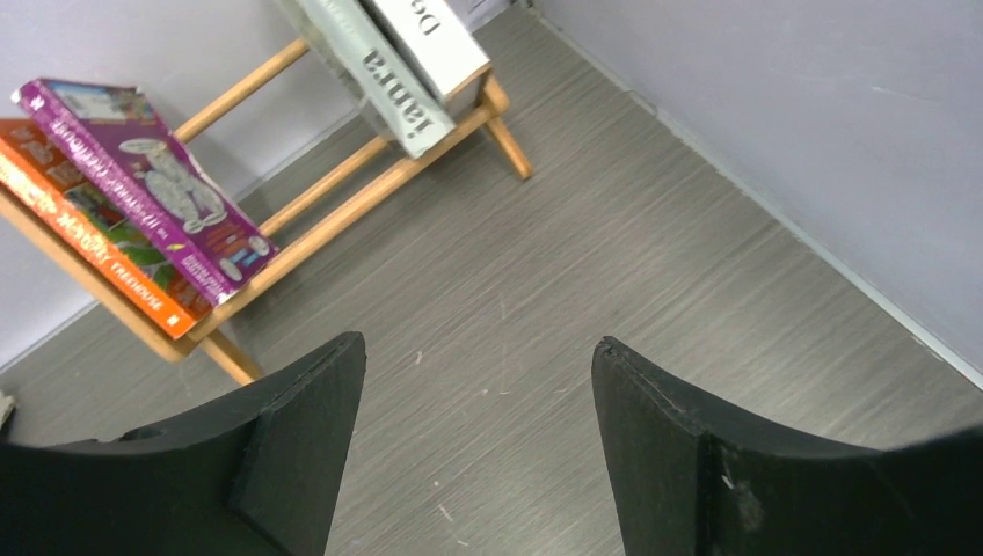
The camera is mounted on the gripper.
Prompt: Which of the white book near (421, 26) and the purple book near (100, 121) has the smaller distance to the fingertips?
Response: Should be the white book.

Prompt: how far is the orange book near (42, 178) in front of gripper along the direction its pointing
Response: About 207 mm along the axis.

